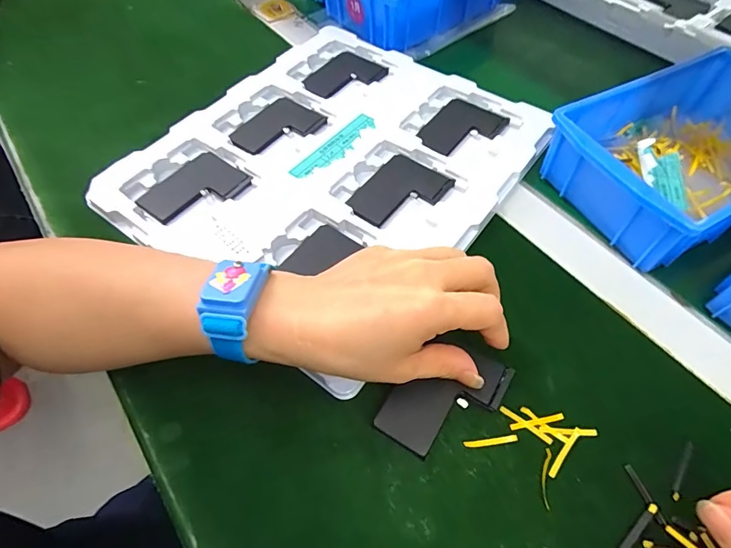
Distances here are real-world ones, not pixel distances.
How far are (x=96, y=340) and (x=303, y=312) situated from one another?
12.0 cm

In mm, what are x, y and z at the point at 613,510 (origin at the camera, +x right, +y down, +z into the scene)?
(136, 130, 234)

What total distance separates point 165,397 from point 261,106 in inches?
11.40

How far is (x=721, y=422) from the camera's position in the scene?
260 millimetres

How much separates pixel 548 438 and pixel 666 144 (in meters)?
0.276

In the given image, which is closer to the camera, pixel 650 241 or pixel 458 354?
pixel 458 354

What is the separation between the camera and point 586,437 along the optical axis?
25.5 centimetres

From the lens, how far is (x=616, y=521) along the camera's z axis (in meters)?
0.231

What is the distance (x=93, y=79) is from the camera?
1.822 ft

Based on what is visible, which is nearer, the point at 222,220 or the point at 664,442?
the point at 664,442

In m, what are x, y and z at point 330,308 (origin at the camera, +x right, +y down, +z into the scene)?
(-0.018, 0.018, 0.223)

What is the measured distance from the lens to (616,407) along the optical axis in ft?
0.872

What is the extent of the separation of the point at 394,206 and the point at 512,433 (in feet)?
0.627

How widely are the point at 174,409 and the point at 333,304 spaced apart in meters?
0.127

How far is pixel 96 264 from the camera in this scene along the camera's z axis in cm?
25.3

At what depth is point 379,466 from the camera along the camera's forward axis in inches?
9.78

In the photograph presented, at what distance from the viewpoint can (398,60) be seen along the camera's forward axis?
451mm

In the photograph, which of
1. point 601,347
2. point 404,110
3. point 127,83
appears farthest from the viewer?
point 127,83

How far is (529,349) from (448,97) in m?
0.267

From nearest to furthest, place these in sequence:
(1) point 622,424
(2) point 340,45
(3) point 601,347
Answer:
(1) point 622,424 → (3) point 601,347 → (2) point 340,45

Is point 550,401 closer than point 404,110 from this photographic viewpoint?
Yes

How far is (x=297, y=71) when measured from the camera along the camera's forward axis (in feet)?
1.455

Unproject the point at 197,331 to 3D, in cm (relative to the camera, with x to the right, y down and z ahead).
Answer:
(-9.5, 3.2, 24.3)
